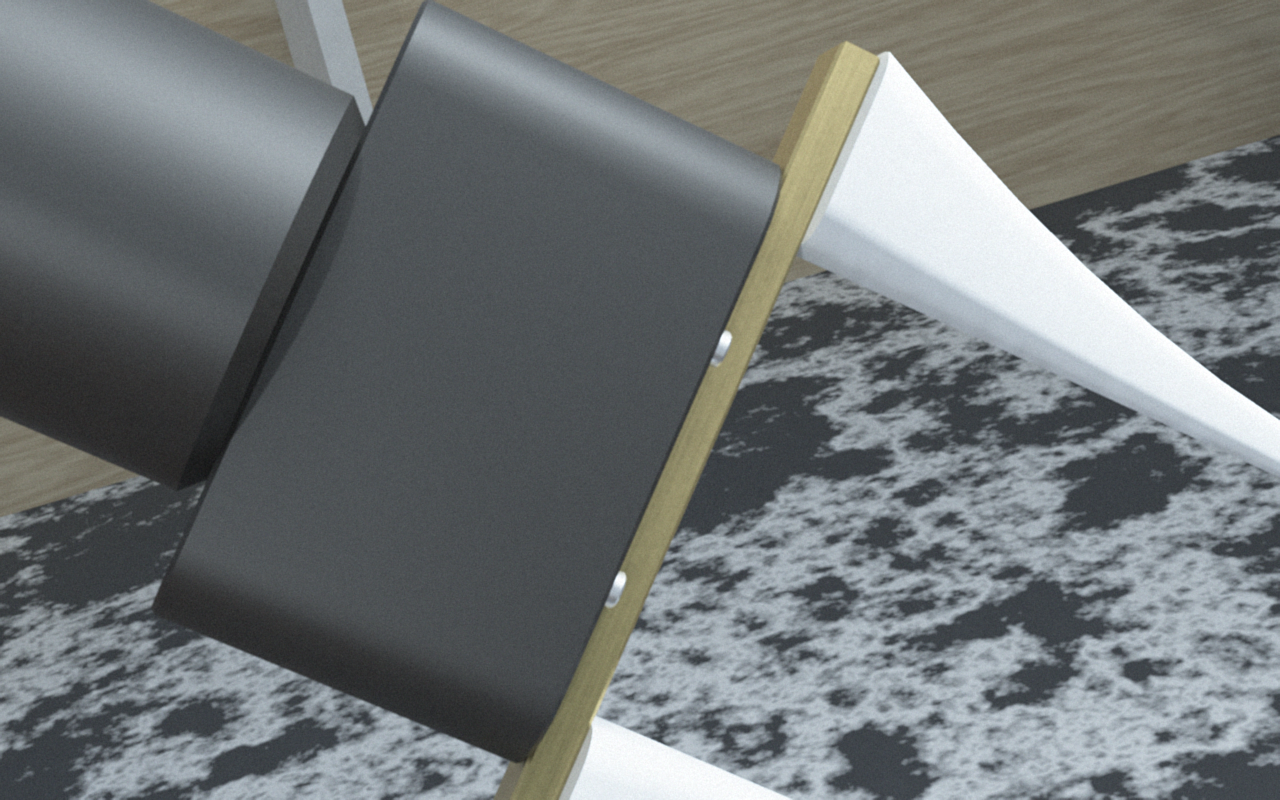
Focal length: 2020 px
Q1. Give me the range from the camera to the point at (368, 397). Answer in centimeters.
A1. 25.2

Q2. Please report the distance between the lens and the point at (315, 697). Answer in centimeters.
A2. 238.4

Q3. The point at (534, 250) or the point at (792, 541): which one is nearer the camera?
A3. point at (534, 250)

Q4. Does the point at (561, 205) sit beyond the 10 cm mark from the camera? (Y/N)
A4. Y

